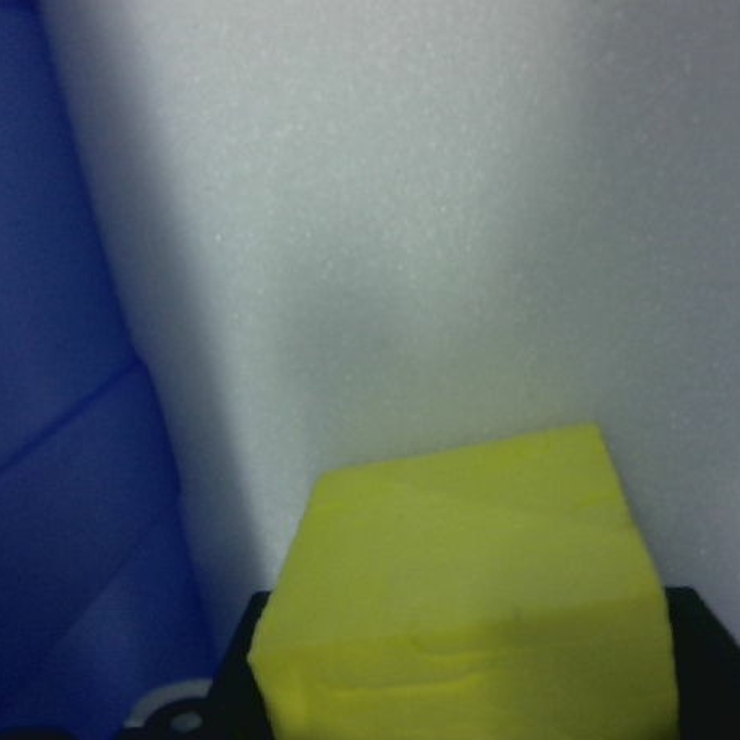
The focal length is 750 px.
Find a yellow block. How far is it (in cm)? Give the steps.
Location: (469, 593)
Edge pixels: (278, 582), (658, 582)
Span in the image = 658 - 278 = 380 px
True span: about 6.2 cm
Distance from the camera = focal length * true span / span in the image = 750 * 6.2 / 380 = 12.2 cm
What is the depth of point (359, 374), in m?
0.164
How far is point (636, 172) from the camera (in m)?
0.146
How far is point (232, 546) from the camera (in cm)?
18.0
